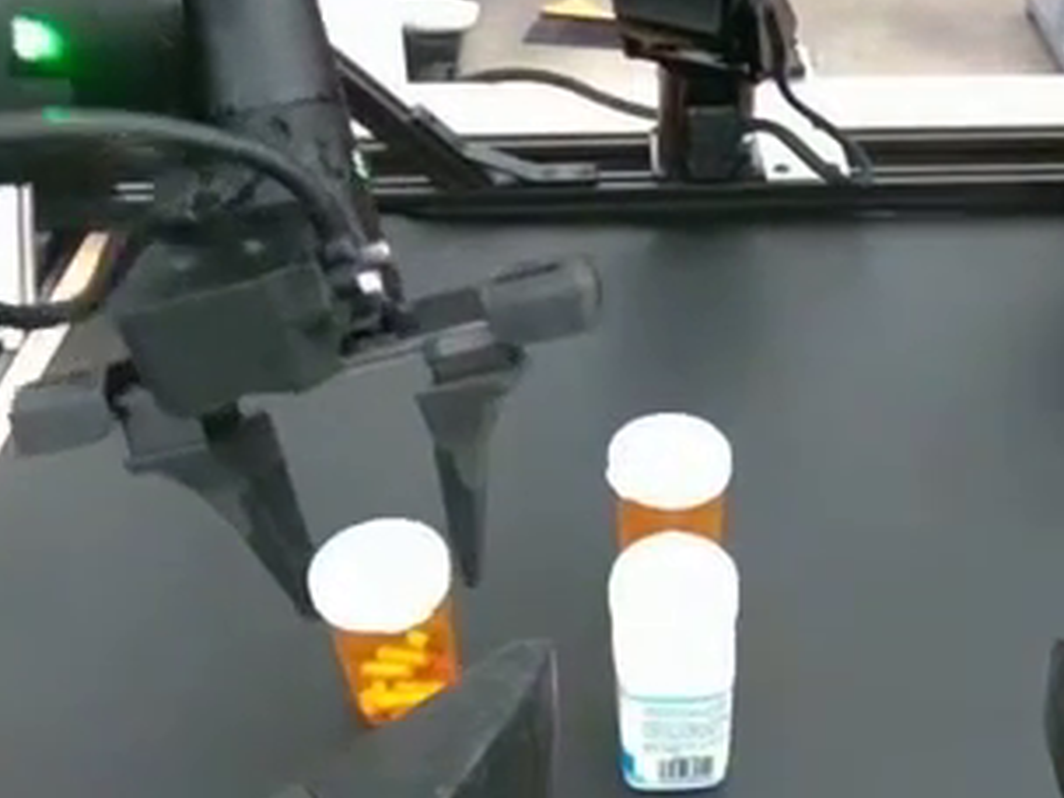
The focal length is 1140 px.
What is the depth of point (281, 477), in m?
0.37
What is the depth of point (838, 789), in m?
0.40
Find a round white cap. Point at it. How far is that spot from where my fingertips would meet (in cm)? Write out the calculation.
Where the fingertips would meet: pixel (801, 681), depth ≈ 10.9 cm
Round white cap: pixel (673, 575), depth ≈ 34.9 cm
Ahead = object depth - fingertip depth = 34.9 - 10.9 = 24.0 cm
Right of the fingertips ≈ -1.6 cm
Down from the fingertips ≈ 0.8 cm
Straight-line distance = √(ahead² + right² + down²) = √(24.0² + (-1.6)² + 0.8²) = 24.1 cm
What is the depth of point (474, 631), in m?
0.44
